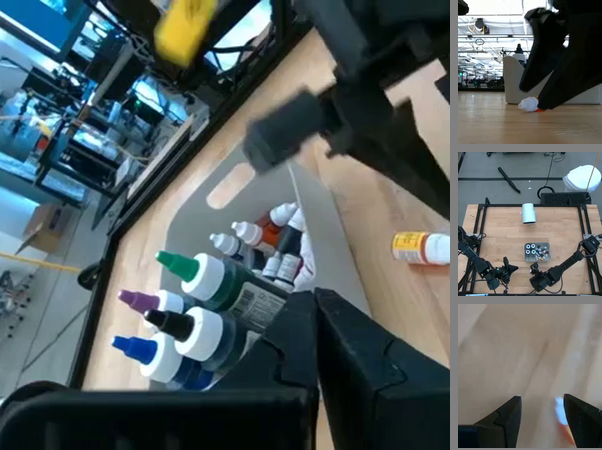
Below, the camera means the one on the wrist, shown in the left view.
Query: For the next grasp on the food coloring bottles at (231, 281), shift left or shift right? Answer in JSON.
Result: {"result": "left"}
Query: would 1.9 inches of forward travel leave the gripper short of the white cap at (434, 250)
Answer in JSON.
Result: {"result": true}
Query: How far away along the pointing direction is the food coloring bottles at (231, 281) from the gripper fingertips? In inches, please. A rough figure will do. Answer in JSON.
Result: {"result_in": 5}
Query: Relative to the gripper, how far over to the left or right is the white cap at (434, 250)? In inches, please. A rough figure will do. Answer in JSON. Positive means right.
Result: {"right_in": 3}
